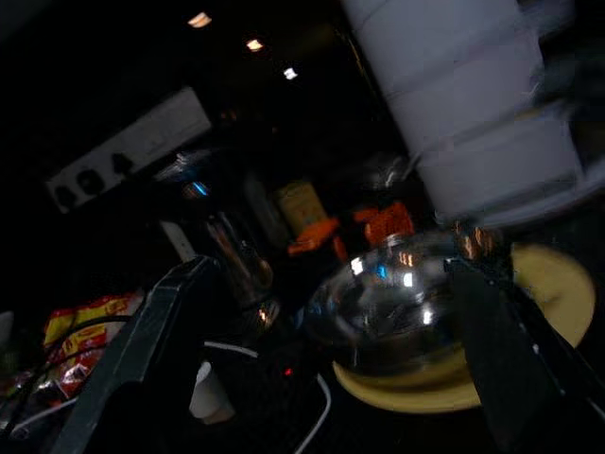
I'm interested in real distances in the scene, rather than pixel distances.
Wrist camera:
Between the point at (256, 329) and the point at (475, 357), the distance is 434 mm.
The distance from the camera to the point at (475, 357) is 91 mm.
The distance from the camera to the point at (125, 359) is 68 mm.
Seen from the camera, the point at (256, 329) lies at a depth of 499 mm.
In the real scene, the point at (456, 392) and the point at (548, 377) are separated by 226 mm, point to point.
In this image, the depth of the point at (548, 377) is roughly 66 mm.
Of the point at (421, 116) and the point at (456, 392), the more remote from the camera is the point at (421, 116).
The point at (421, 116) and the point at (125, 359) sit about 495 mm from each other.
